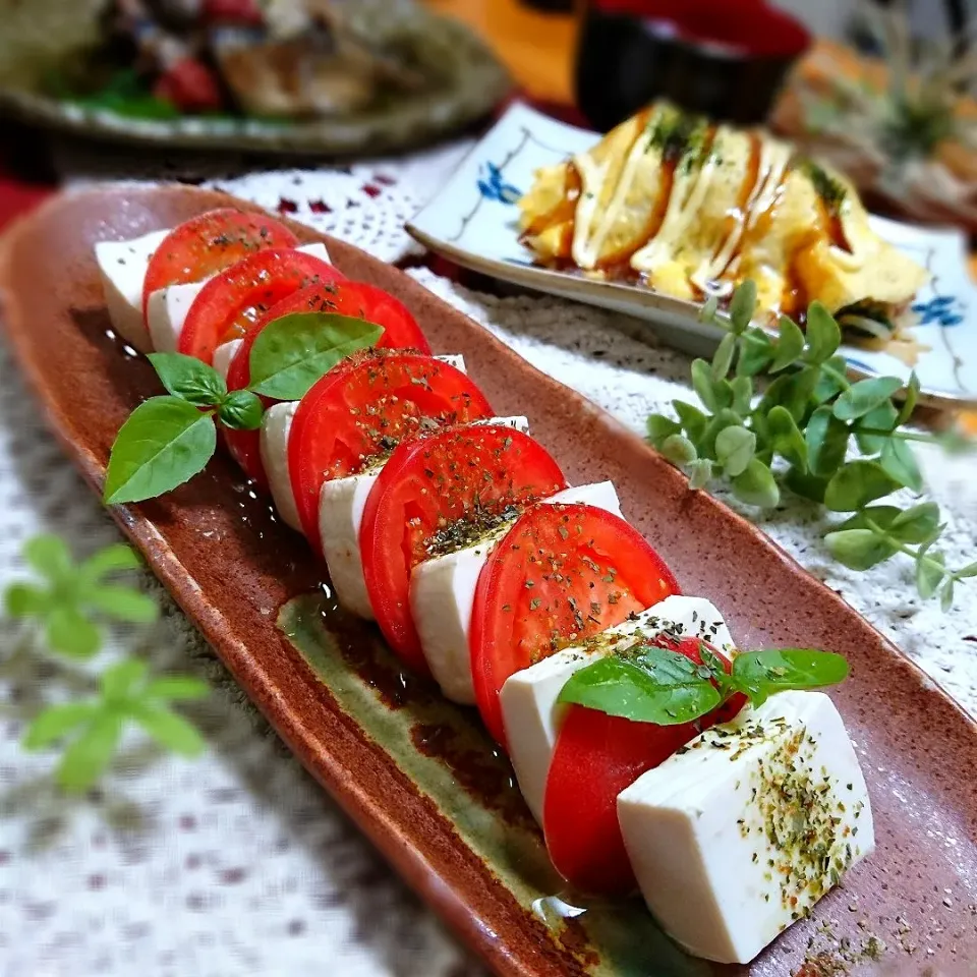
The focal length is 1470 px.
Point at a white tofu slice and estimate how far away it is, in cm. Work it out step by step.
Pixel: (748, 826)
Endpoints: (663, 926), (840, 716)
Apparent size = √((840 − 663)² + (926 − 716)²) = 275 px
Real size ≈ 6.0 cm
Depth = focal length × real size / apparent size = 1470 × 6.0 / 275 = 32.1 cm
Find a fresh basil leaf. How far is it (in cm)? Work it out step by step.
Pixel: (643, 688)
Endpoints: (566, 684), (719, 694)
Apparent size = √((719 − 566)² + (694 − 684)²) = 153 px
Real size ≈ 3.4 cm
Depth = focal length × real size / apparent size = 1470 × 3.4 / 153 = 32.7 cm
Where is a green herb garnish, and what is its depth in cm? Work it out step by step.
Pixel: (693, 683)
Endpoints: (561, 693), (846, 669)
Apparent size = √((846 − 561)² + (693 − 669)²) = 286 px
Real size ≈ 6.4 cm
Depth = focal length × real size / apparent size = 1470 × 6.4 / 286 = 32.9 cm
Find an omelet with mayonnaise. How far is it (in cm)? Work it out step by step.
Pixel: (717, 220)
Endpoints: (534, 180), (925, 272)
Apparent size = √((925 − 534)² + (272 − 180)²) = 402 px
Real size ≈ 15.0 cm
Depth = focal length × real size / apparent size = 1470 × 15.0 / 402 = 54.9 cm
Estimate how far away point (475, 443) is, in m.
0.37
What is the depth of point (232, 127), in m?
0.60
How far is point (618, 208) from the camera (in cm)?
54.6
